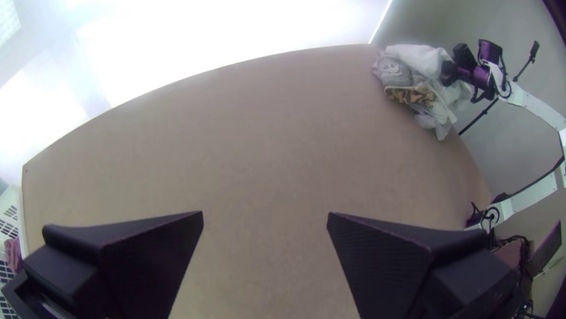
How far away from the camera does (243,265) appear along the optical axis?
274 millimetres

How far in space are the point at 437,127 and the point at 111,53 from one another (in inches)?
37.16

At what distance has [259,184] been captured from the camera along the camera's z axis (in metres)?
0.338

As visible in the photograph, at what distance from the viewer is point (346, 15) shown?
76.1 cm

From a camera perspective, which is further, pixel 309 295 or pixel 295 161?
pixel 295 161

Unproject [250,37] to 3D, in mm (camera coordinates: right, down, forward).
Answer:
(-106, -425, 657)

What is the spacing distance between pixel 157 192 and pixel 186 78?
0.262 meters

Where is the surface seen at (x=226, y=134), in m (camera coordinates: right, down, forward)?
(-0.100, -0.044, 0.368)

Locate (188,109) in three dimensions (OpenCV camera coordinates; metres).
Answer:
(-0.180, -0.098, 0.377)

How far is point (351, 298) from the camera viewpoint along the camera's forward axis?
0.909ft

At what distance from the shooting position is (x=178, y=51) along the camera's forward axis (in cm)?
55.1

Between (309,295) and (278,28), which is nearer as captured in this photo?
(309,295)

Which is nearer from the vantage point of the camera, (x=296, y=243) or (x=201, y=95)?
(x=296, y=243)

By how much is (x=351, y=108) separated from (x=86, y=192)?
0.573 m

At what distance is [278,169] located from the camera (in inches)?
14.06

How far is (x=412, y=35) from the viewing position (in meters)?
0.857

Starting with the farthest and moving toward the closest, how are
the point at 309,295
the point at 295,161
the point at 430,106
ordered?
the point at 430,106, the point at 295,161, the point at 309,295

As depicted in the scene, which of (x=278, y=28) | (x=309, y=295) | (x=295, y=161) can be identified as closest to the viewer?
(x=309, y=295)

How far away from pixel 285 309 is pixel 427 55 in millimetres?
744

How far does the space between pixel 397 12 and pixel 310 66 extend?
792mm

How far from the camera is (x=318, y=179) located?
0.364 meters

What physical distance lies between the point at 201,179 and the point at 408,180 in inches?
16.22

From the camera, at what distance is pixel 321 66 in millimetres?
523
